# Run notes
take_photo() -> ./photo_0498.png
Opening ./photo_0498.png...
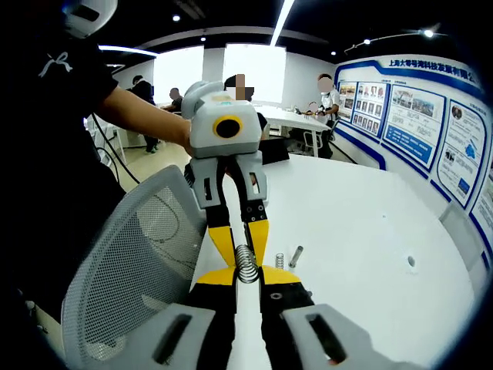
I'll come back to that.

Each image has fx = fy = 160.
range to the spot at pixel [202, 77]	3.69 metres
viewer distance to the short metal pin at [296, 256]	0.28 metres
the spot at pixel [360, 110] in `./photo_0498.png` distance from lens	2.58 metres
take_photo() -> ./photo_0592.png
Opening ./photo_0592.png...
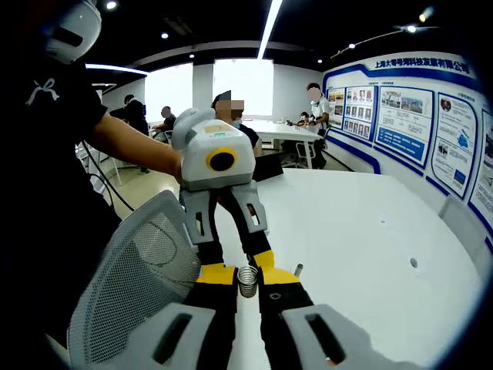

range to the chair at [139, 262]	0.22 metres
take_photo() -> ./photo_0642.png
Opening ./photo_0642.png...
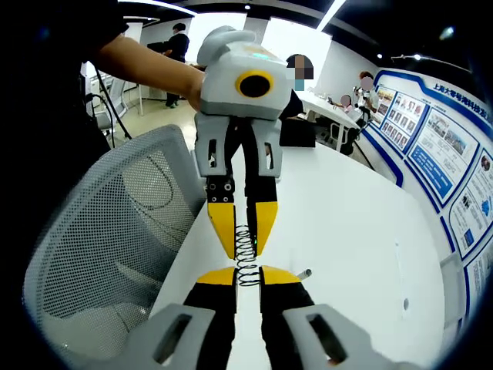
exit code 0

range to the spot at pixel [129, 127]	1.88 metres
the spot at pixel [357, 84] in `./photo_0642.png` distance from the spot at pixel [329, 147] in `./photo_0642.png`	2.82 metres
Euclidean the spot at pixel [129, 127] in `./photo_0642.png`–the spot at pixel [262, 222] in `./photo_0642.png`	2.77 metres
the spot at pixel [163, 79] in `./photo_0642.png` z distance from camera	0.17 metres
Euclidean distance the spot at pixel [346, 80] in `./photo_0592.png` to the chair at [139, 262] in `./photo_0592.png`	4.23 metres
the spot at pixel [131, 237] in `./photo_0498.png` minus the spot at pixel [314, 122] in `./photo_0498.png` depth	-2.00 metres
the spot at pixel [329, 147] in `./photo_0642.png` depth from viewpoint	2.23 metres
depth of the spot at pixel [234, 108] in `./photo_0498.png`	0.13 metres
